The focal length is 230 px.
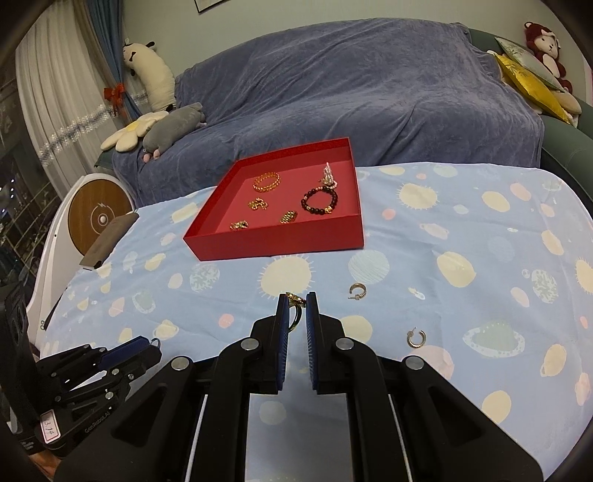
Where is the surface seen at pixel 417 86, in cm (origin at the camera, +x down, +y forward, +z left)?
(-70.6, 76.4, -55.3)

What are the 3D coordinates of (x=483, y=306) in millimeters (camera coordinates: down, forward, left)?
(66, 164, -186)

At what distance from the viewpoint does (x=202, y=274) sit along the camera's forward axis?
301 millimetres

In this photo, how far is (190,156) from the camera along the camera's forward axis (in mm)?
927

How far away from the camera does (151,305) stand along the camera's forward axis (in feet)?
0.921

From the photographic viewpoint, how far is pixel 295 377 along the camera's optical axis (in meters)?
0.176

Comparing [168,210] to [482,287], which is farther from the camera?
[168,210]

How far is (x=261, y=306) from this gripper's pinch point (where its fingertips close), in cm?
12.5

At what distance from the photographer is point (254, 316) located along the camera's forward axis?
0.235m

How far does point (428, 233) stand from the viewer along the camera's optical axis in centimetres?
24.9

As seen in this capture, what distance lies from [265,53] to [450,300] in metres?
1.479

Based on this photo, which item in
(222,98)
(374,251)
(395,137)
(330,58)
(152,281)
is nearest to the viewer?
(374,251)

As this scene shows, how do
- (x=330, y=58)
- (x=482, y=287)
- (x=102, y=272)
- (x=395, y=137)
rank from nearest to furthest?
(x=482, y=287), (x=102, y=272), (x=395, y=137), (x=330, y=58)

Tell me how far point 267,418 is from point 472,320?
0.681 ft

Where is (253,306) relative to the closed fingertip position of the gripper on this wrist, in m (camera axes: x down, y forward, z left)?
(0.037, 0.115, 0.049)

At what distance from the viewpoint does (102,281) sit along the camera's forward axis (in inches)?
14.02

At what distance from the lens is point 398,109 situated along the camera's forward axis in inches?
26.55

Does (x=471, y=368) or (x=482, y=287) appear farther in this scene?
(x=482, y=287)

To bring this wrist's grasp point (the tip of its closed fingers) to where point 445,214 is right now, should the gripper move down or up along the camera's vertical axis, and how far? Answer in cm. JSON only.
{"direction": "up", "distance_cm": 7.3}

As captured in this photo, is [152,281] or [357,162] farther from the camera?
[357,162]

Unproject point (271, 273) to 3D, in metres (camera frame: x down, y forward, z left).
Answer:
(0.040, 0.274, 0.030)

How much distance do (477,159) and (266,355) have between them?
950 millimetres

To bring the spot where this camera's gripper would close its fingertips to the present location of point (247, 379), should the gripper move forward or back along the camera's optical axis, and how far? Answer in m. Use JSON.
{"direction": "back", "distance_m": 0.068}

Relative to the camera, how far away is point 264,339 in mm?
81

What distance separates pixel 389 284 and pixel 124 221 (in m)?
0.672

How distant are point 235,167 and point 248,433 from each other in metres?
0.456

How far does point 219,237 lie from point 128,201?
1204 mm
